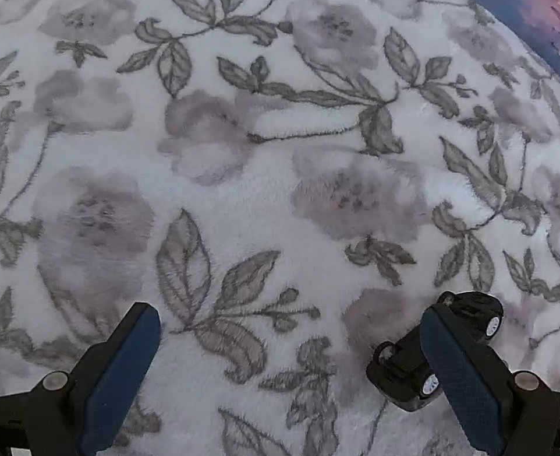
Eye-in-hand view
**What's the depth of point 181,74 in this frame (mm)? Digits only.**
179

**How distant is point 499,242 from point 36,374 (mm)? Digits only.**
257

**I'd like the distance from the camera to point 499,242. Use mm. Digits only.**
184

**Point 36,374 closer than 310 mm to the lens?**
Yes.

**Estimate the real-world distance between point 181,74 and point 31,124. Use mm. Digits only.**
91

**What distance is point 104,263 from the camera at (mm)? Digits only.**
148

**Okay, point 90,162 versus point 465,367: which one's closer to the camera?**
point 465,367

